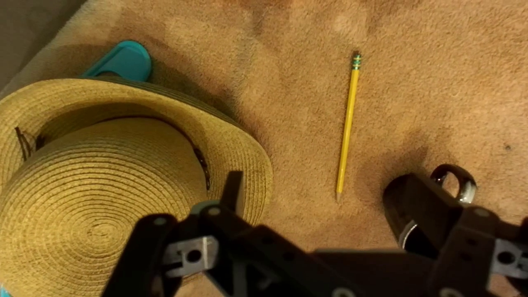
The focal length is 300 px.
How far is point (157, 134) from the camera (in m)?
0.288
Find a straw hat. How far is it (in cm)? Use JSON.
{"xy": [99, 186], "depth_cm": 23.6}
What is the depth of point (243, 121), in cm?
33.3
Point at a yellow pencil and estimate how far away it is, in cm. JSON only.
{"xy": [347, 132], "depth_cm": 32.8}
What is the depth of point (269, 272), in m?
0.081
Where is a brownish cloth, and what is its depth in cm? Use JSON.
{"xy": [432, 95], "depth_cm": 31.3}
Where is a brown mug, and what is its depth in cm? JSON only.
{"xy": [394, 201], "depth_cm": 32.0}
